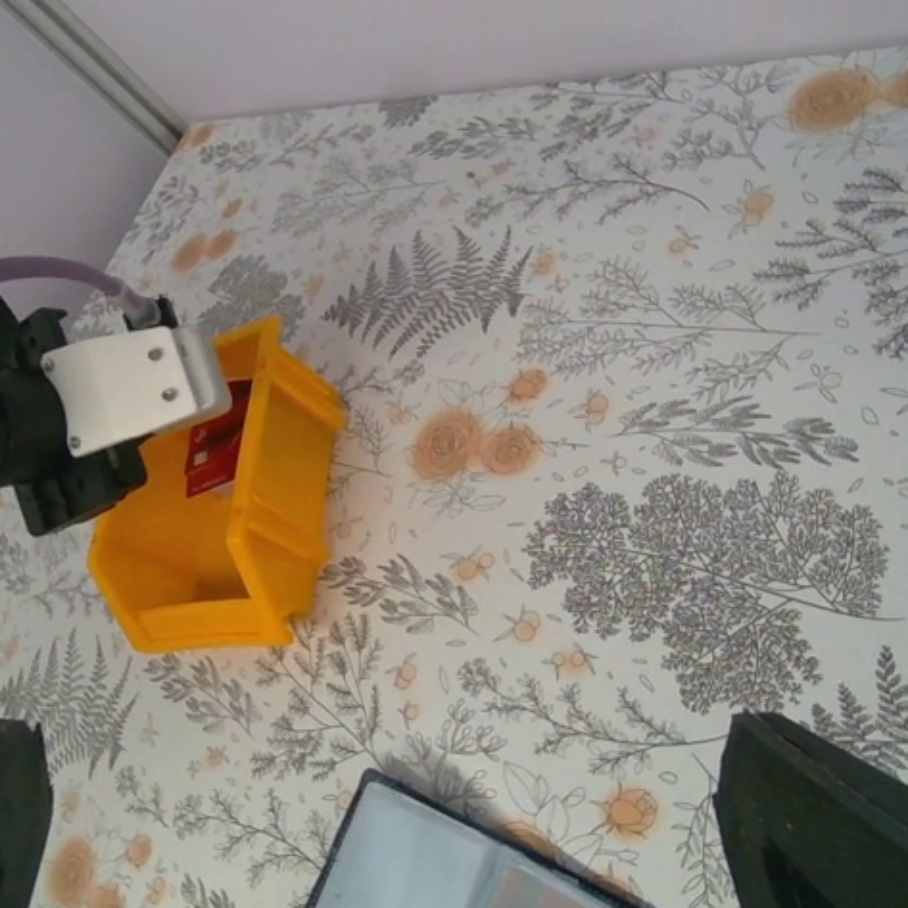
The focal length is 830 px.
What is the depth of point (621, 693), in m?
0.355
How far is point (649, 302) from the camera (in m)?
0.430
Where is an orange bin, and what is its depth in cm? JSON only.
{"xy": [204, 561], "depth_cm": 53.2}
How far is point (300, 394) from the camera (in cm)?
48.1
